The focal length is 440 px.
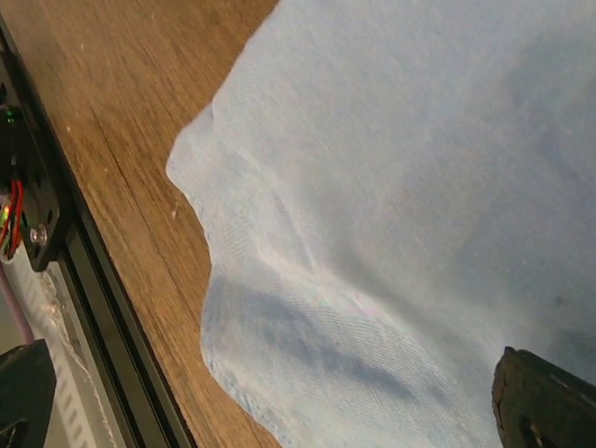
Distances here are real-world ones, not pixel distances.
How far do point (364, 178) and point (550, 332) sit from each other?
2.56 inches

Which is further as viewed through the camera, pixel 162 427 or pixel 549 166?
pixel 162 427

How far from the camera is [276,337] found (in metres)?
0.165

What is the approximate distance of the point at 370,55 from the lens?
0.447 ft

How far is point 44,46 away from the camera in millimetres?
318

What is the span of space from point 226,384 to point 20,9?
361 mm

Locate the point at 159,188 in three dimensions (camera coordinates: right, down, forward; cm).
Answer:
(-7.0, -1.8, 22.0)

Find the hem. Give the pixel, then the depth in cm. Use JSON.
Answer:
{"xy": [244, 394], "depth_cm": 17.3}

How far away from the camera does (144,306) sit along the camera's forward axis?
0.756ft

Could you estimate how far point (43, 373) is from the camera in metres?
0.090

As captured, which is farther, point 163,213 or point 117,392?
point 117,392

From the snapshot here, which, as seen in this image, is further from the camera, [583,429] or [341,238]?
[341,238]

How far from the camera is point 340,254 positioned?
14.6 cm

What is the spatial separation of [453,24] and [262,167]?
0.081 m

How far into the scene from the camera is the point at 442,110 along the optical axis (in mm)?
122

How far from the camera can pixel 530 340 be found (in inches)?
4.29

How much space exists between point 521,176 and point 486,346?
4.4 centimetres

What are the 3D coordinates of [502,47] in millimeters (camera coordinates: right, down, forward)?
(52, -45, 112)
